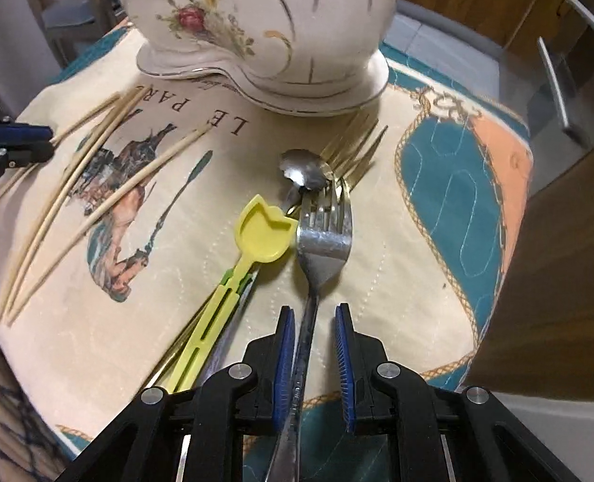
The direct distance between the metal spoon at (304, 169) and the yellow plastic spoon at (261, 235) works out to 0.04 metres.
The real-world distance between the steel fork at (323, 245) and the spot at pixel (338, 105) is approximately 0.08 metres.
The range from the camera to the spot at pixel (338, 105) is 0.14 metres.
